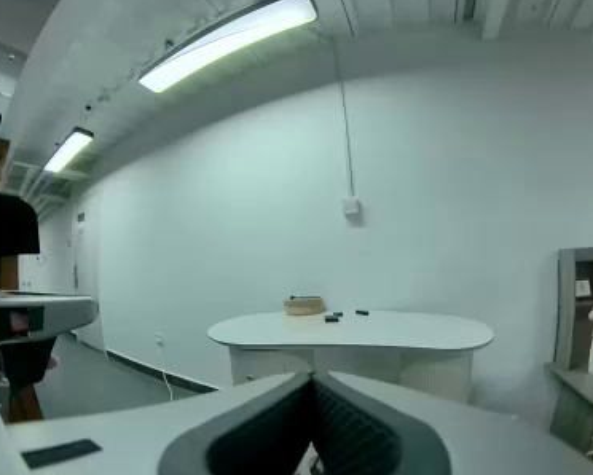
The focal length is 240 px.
> Is the spot at (246,295) further back in the scene than the table at pixel (349,332)? Return JSON.
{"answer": true}
> Need the farther of the spot at (273,310) and the spot at (238,102) from the camera. Return JSON.
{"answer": "spot at (238,102)"}
> I'd like the distance from the camera to the spot at (297,113). Give it in m. Return JSON.
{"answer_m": 1.58}
> Estimate the distance that separates the table at pixel (349,332) and the spot at (171,389). Give it in m. Return JSON.
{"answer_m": 1.86}
> Let me know the depth of the spot at (157,53). Give it in m. Return JSON.
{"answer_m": 1.49}
> What depth does the camera see the spot at (171,389) at in m? Return JSON.
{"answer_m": 1.79}
> At what distance from the camera does the spot at (217,31) appear in m? Return JSON.
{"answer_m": 1.08}
